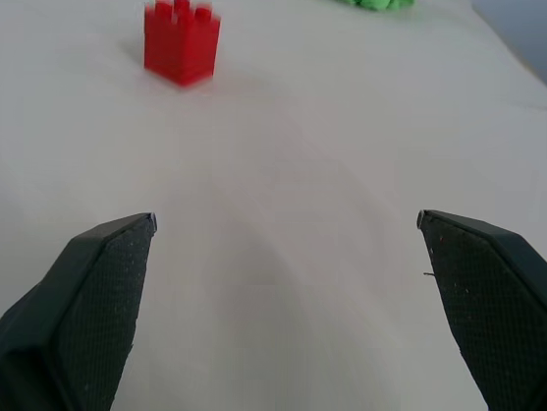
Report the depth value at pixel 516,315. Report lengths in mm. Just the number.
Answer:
67
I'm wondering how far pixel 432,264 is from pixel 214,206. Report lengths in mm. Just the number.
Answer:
102
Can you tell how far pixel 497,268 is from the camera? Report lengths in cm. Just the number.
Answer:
7.1
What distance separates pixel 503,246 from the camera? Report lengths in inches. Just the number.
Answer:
2.8
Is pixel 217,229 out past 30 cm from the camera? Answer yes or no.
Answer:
no
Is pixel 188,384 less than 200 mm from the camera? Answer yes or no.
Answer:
yes
